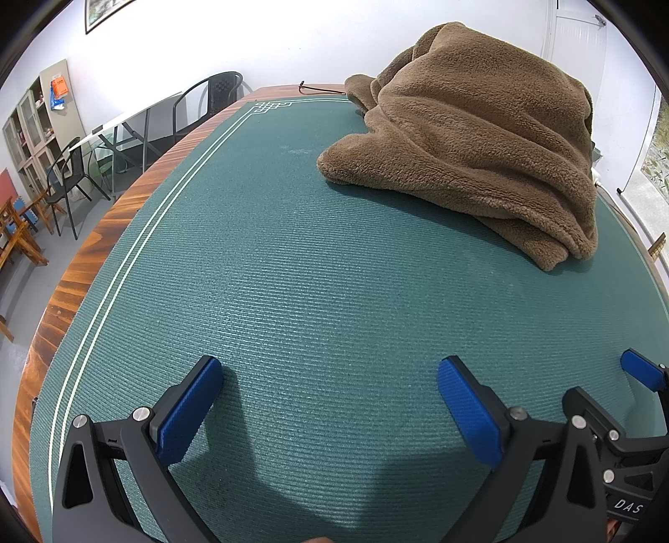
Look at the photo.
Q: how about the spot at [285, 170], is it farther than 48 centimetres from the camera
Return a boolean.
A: false
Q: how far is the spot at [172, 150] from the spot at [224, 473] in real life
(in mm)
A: 388 millimetres
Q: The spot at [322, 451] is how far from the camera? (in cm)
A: 8.8 centimetres
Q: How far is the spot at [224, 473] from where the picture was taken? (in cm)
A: 8.0 centimetres
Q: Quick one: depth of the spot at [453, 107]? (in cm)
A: 13.5 centimetres
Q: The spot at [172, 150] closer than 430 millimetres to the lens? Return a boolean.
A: true
